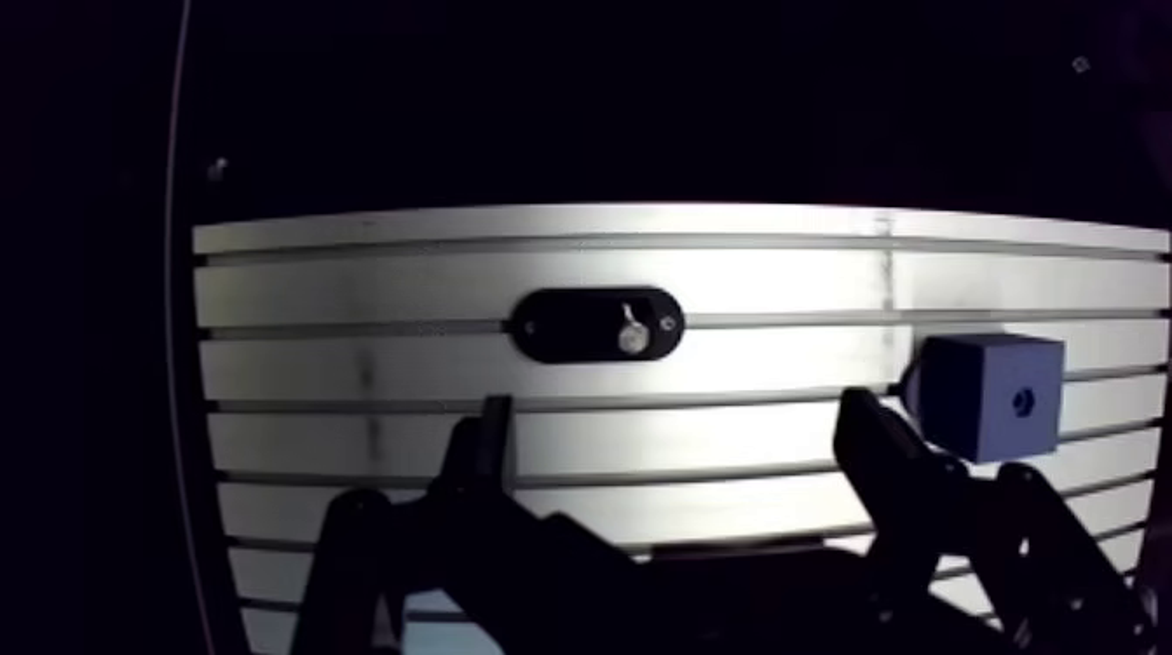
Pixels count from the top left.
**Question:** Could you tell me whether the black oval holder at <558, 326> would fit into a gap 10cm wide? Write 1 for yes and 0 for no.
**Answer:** 1

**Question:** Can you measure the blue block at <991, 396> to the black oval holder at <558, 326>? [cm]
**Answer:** about 27.5cm

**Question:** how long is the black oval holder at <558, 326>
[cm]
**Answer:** about 10.9cm

